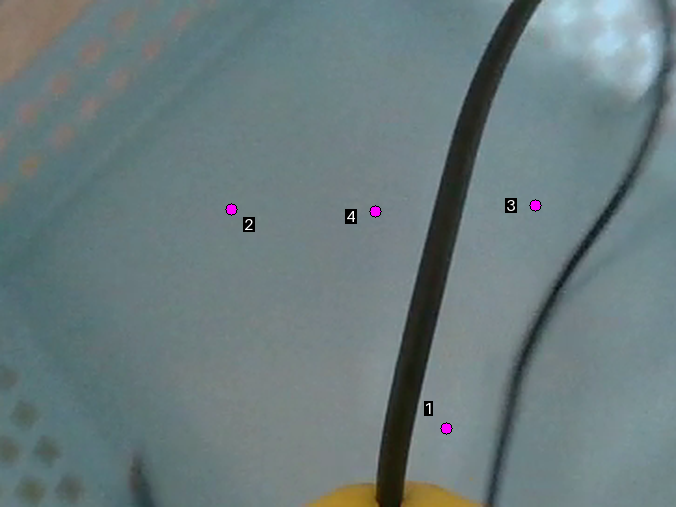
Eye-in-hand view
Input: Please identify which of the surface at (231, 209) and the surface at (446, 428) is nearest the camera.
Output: surface at (446, 428)
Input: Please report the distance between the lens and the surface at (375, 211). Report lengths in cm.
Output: 23.4
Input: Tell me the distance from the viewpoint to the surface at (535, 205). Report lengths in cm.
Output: 21.6
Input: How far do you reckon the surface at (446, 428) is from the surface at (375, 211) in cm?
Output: 7.1
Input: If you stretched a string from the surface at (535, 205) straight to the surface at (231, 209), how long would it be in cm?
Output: 10.1
